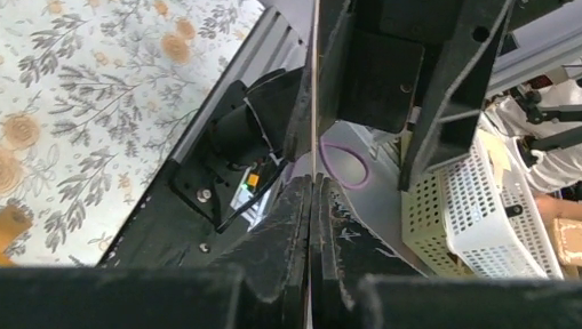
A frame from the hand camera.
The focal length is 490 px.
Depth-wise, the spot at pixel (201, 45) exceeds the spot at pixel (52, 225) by 9 inches.
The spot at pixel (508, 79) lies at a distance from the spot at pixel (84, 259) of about 26 inches.
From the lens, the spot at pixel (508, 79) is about 30 inches away.
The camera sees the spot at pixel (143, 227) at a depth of 18 inches.
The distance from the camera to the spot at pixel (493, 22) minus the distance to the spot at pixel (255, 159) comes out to -14 inches.
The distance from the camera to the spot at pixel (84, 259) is 16 inches.
